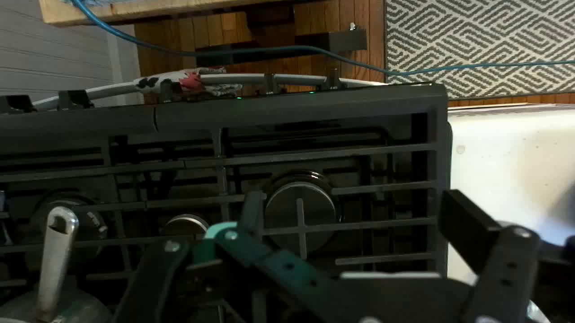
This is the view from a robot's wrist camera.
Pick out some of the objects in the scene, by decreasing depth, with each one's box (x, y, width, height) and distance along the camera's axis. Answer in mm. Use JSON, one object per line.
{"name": "patterned gray rug", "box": [386, 0, 189, 99], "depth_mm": 1527}
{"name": "black gas stove", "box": [0, 83, 451, 227], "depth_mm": 486}

